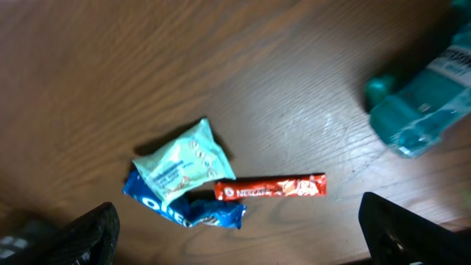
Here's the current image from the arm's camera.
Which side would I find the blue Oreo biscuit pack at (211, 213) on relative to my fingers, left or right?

I'm going with left.

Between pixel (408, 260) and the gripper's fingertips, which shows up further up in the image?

In the image, the gripper's fingertips appear further up.

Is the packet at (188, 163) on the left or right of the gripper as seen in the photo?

Easy: left.

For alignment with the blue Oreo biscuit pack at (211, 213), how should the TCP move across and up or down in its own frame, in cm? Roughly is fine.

It's 3 centimetres to the left and 18 centimetres down in the gripper's frame.

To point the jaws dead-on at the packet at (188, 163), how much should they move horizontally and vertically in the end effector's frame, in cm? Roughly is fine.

In the gripper's frame, pointing the fingers straight at the packet at (188, 163) calls for a shift of 6 centimetres to the left and 9 centimetres down.

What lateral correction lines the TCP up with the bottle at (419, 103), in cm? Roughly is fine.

Best guess: 16 centimetres to the right.

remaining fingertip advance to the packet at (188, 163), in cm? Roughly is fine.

It's 19 centimetres.

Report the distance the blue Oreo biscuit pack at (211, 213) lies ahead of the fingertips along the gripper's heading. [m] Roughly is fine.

0.19 metres or so.

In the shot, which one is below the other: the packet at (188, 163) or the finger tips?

The finger tips appear below the packet at (188, 163) in the shot.

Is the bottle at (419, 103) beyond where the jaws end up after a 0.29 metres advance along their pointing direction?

No.

